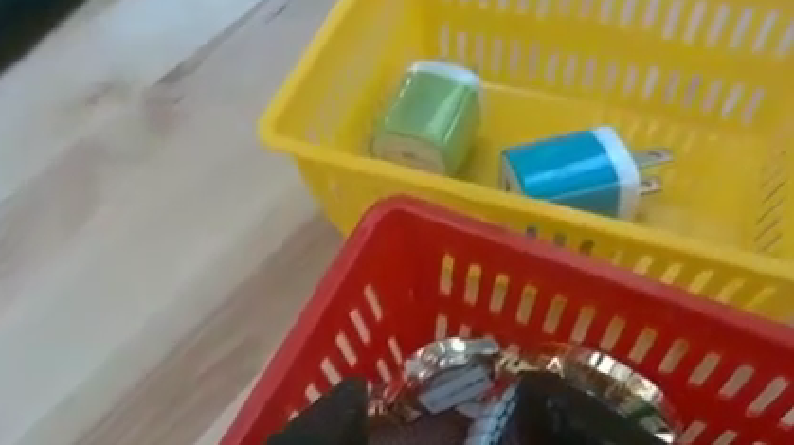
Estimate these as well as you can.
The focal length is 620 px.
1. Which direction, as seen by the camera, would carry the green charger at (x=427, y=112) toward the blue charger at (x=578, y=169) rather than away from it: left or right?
right
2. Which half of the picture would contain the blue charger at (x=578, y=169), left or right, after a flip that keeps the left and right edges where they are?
right
